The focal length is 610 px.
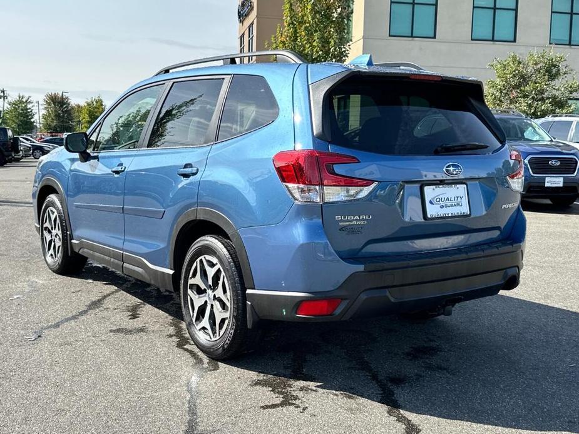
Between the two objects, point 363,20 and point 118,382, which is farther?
point 363,20

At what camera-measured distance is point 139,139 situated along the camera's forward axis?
4.72 m

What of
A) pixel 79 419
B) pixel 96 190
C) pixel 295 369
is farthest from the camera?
pixel 96 190

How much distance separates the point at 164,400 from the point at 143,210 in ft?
5.20

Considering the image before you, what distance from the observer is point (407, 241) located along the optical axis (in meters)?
3.39

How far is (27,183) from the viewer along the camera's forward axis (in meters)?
18.1

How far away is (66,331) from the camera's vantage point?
4402 mm

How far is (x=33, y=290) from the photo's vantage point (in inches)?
218

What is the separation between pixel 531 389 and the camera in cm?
349

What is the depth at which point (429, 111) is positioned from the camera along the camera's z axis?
3689 mm

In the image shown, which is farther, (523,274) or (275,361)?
(523,274)

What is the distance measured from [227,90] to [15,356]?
218 cm

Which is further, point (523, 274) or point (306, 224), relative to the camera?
point (523, 274)

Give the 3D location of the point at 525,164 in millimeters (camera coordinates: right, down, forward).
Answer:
(4374, -969, 11305)

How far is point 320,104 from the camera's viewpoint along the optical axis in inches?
131

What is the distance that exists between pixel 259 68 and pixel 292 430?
2155 mm

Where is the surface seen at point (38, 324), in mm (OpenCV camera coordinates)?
(-1879, 804, 4566)

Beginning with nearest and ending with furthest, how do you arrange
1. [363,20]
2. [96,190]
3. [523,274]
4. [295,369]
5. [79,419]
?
1. [79,419]
2. [295,369]
3. [96,190]
4. [523,274]
5. [363,20]

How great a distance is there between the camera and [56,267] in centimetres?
607

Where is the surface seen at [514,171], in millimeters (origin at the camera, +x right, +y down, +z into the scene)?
(1457, -297, 3943)

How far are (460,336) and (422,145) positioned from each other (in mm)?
1621

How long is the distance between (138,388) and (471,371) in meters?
1.99

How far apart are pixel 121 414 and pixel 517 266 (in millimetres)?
2528
